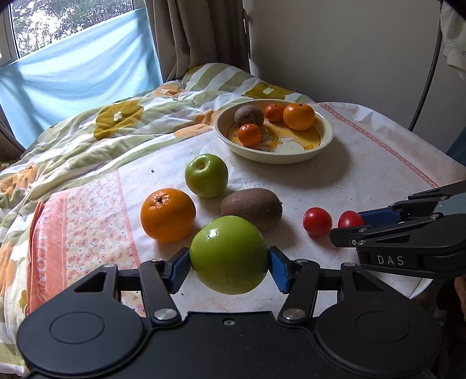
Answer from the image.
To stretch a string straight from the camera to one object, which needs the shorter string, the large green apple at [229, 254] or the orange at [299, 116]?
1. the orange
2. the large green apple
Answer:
2. the large green apple
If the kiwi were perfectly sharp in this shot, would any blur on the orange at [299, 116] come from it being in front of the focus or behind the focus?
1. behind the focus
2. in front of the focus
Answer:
1. behind the focus
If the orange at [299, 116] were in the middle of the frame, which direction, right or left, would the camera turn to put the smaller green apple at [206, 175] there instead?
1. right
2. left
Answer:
2. left
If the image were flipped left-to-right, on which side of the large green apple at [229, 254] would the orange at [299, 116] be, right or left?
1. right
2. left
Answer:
2. left
